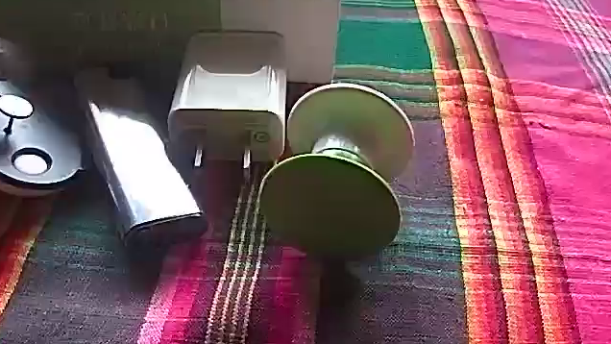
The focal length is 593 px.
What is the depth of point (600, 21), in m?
0.244
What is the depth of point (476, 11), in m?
0.239
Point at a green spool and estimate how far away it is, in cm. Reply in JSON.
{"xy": [338, 166], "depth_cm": 12.8}
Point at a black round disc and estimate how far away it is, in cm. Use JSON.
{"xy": [12, 137], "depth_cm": 15.7}
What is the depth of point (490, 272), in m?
0.144
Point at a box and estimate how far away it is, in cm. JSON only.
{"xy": [80, 20], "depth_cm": 18.8}
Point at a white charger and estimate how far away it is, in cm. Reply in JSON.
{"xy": [229, 104], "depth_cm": 16.2}
